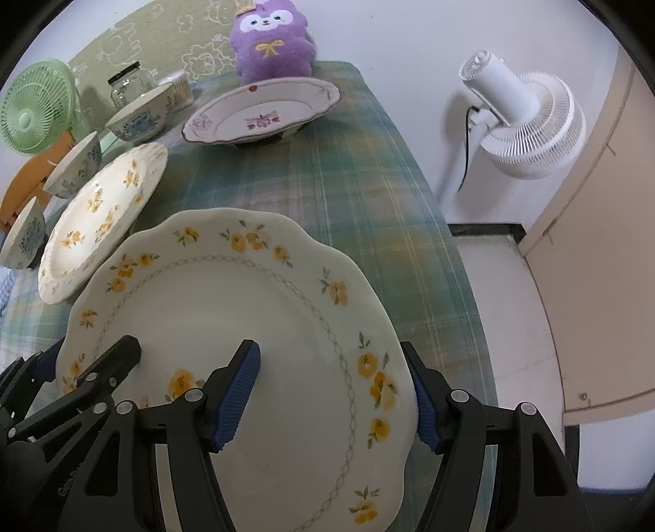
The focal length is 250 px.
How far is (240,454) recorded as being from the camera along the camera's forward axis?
10.0cm

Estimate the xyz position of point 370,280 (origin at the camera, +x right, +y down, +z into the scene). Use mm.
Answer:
(26, 0, 144)

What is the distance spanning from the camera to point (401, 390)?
82 millimetres

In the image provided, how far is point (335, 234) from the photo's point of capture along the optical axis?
6.36 inches

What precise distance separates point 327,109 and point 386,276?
16.2 centimetres

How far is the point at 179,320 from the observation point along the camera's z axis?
0.431ft

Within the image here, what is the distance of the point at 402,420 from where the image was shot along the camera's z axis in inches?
3.05

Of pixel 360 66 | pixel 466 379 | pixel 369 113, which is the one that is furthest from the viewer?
pixel 360 66

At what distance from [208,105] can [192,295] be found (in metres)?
0.26

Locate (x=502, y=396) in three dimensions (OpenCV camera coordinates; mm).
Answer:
(662, 435, 702)

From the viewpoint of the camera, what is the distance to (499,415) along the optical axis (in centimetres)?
6.3

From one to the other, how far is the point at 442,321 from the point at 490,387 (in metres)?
0.05

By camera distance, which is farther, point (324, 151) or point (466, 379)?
point (324, 151)

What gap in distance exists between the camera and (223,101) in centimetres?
24.4

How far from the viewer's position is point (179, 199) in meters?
0.20

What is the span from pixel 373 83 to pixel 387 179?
44.9 cm

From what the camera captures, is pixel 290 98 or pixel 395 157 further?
pixel 290 98
